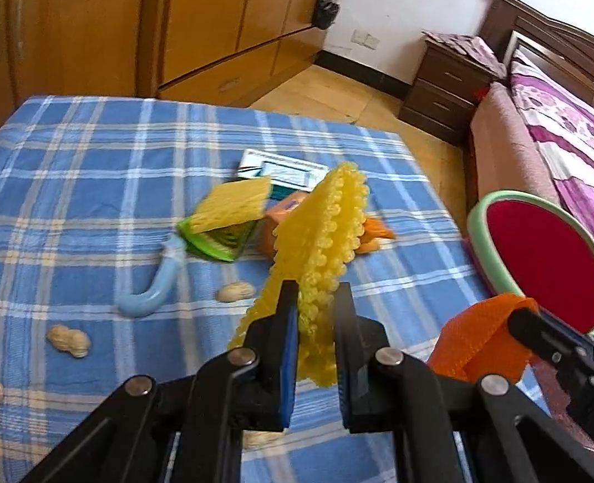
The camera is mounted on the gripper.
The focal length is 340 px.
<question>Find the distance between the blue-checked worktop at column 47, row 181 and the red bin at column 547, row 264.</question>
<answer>66.7 cm</answer>
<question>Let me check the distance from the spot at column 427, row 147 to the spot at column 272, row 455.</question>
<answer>180.1 cm</answer>
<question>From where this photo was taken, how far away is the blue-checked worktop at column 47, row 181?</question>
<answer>26.6 cm</answer>
